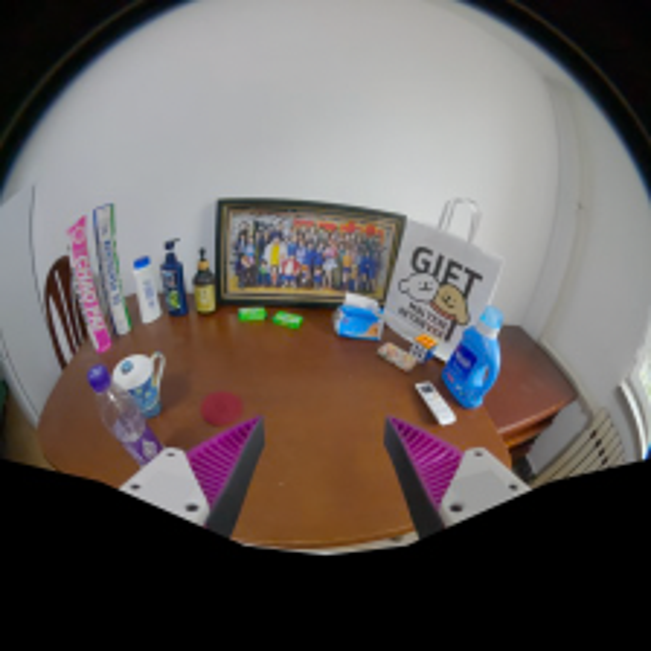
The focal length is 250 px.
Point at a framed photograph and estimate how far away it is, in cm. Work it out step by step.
Location: (309, 254)
Edges: (308, 303), (311, 204)
Size in the image = √((311 − 308)² + (303 − 204)²) = 99 px
Actual size ≈ 32.0 cm
Depth = focal length × actual size ÷ size in the image = 250 × 32.0 ÷ 99 = 80.8 cm
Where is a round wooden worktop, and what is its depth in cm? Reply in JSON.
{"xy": [306, 422], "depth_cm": 47.4}
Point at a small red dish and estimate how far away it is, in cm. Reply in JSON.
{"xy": [222, 402], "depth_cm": 47.9}
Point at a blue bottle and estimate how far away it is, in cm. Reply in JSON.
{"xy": [478, 356], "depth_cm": 50.4}
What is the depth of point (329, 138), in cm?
63.6
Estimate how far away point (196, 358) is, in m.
0.571
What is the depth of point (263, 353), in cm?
63.2
